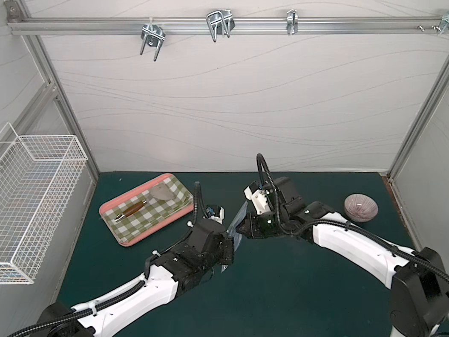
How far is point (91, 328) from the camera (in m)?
0.439
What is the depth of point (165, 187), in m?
1.182
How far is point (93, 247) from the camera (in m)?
1.029
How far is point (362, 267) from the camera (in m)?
0.567
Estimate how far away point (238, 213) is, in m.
0.878
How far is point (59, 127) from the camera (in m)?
1.013
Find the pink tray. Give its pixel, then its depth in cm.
(131, 216), 109.2 cm
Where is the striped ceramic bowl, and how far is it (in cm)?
(360, 207), 111.6 cm
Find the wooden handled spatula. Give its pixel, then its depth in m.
(160, 190), 1.157 m
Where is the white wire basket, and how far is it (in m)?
(26, 184), 0.770 m
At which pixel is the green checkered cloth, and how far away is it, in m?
(154, 204), 1.132 m
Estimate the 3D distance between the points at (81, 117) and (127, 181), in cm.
27.8
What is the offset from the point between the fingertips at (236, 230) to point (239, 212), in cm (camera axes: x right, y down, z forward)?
0.9, -4.9, 1.4
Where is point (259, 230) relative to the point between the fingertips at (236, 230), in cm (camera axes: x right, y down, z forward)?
5.5, -0.8, -9.4
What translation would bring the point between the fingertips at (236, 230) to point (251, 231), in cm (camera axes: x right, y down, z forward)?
3.4, -0.5, -10.5
